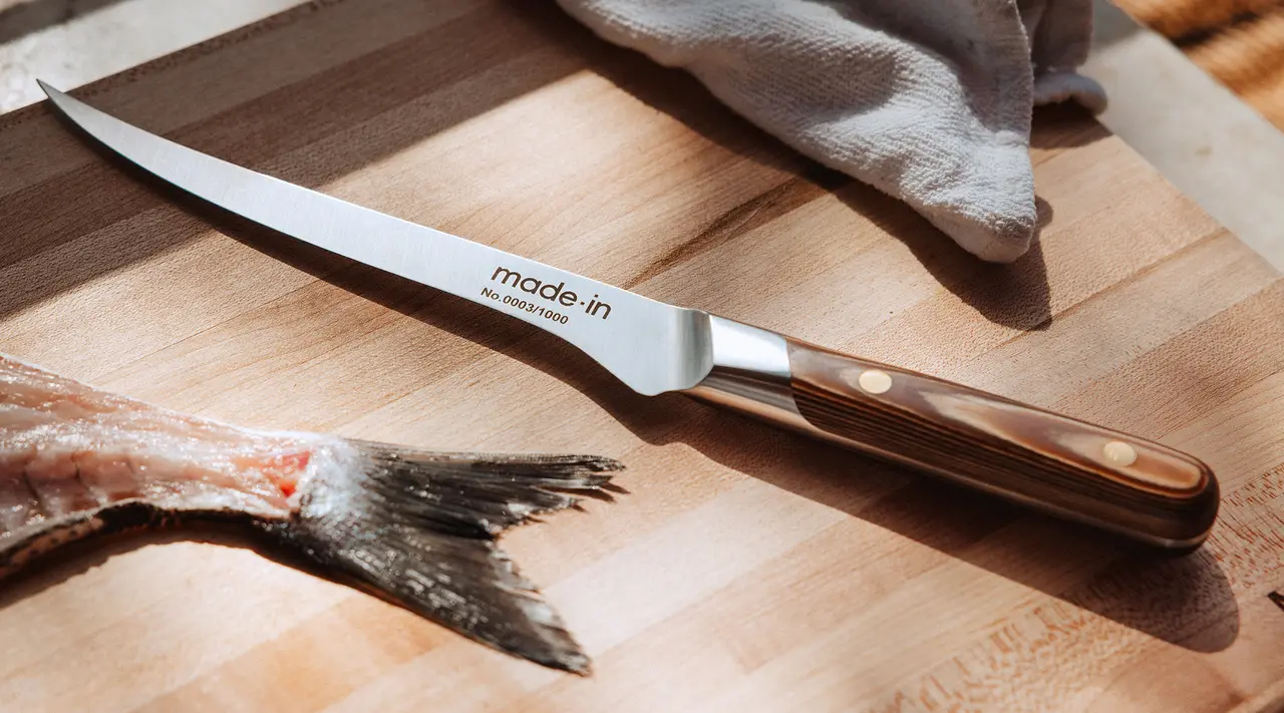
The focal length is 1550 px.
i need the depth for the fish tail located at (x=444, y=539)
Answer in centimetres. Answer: 35.5
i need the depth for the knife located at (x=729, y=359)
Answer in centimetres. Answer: 37.0
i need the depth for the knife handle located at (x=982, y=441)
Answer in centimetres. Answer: 35.0
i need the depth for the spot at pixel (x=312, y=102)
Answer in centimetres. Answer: 44.8
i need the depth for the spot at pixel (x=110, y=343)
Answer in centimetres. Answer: 39.9
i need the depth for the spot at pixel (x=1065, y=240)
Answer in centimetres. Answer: 42.0
